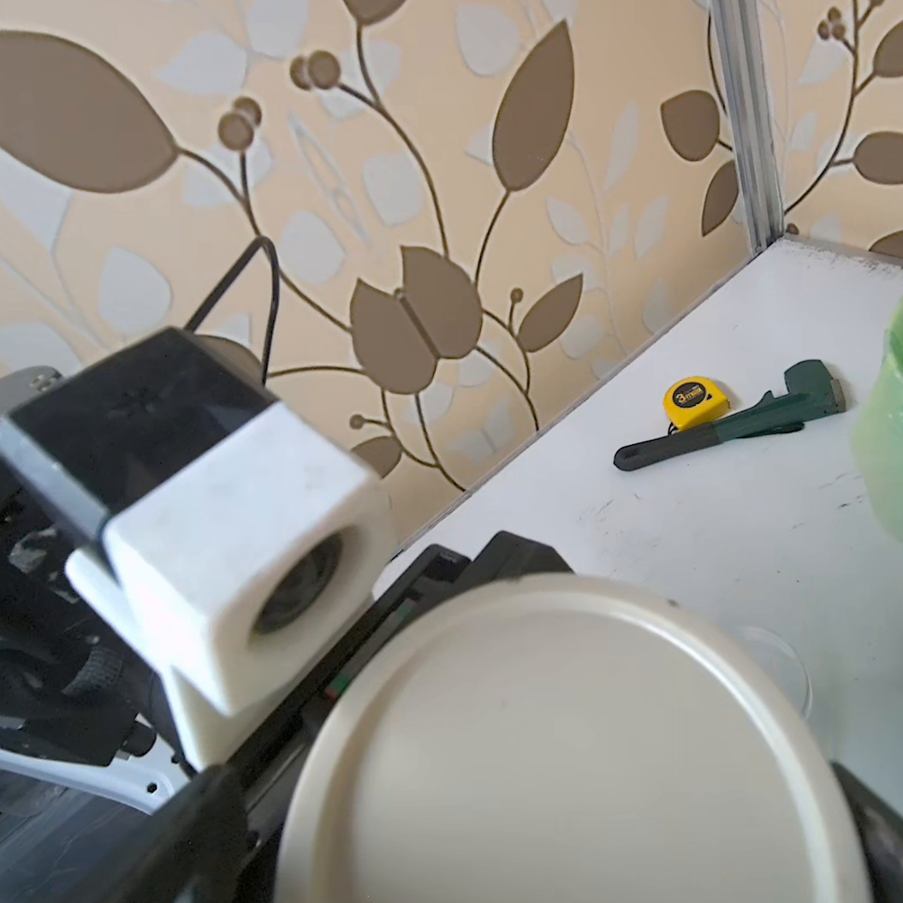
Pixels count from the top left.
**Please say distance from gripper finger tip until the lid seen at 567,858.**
The distance separating the lid seen at 567,858 from the fingertips is 12 millimetres.

